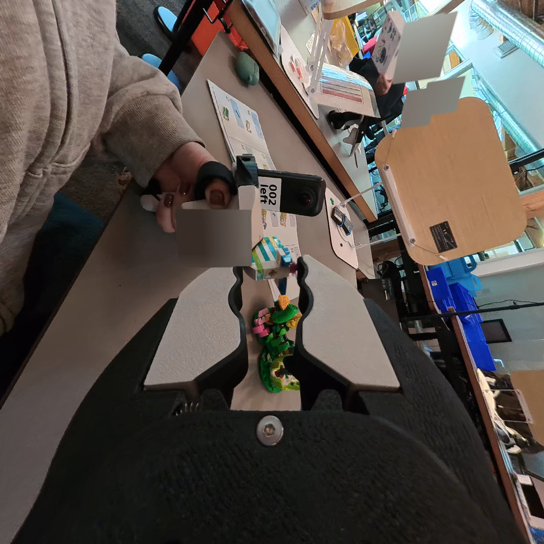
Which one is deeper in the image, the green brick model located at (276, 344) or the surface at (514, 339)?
The surface at (514, 339).

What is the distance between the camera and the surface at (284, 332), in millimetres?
313 mm.

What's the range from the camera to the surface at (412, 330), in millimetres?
3507 mm.

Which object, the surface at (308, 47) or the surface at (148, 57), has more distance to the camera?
The surface at (148, 57).

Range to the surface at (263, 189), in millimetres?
267 mm.

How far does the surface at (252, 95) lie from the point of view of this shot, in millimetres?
485 mm.

